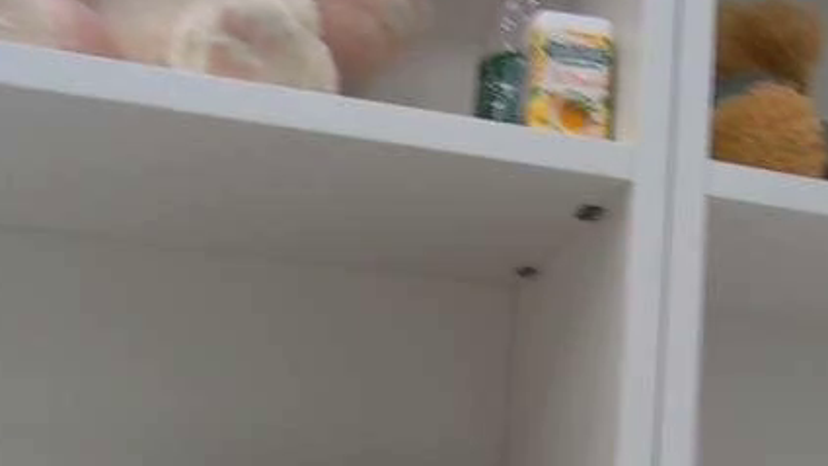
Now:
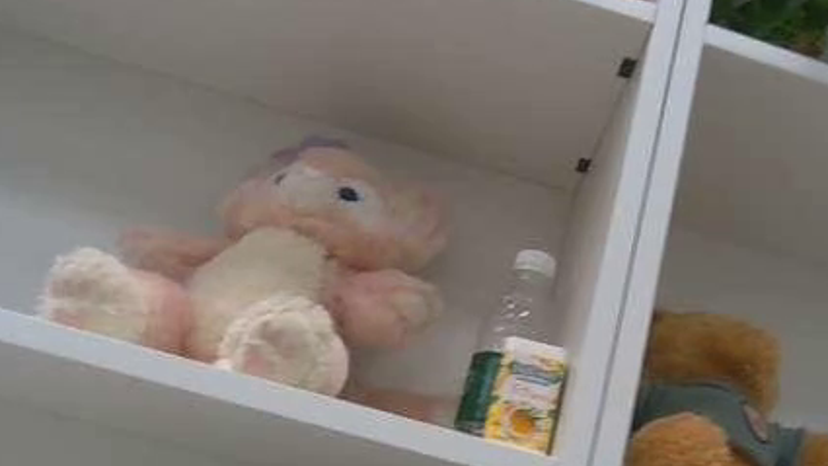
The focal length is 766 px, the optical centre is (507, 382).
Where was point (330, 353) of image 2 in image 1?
[318, 52]
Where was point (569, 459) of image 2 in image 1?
[646, 141]
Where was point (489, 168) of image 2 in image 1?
out of view
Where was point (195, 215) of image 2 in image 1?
out of view
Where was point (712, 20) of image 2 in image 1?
out of view
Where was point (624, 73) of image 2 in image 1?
out of view
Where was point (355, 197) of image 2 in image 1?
out of view
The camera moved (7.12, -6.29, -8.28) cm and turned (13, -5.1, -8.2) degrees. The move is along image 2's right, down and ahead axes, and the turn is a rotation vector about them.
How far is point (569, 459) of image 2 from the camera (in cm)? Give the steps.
In image 1: (646, 141)
Lens distortion: small
Corrected for the turn = (646, 141) rotated by (-13, 5.1, 8.2) degrees = (731, 345)
Disparity in x = 731 - 569 = 162 px
Pixels from centre = 731 - 507 = 224 px
Depth = (focal length * move right - pixels from centre * move ahead) / disparity = (766 * 7.12 - 224 * (-8.28)) / 162 = (5453.92 - (-1854.72)) / 162 = 7308.64 / 162 = 45.1 cm
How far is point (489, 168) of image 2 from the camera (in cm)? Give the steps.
In image 1: out of view, so can't triangulate
Depth by eye ≈ 76.3 cm
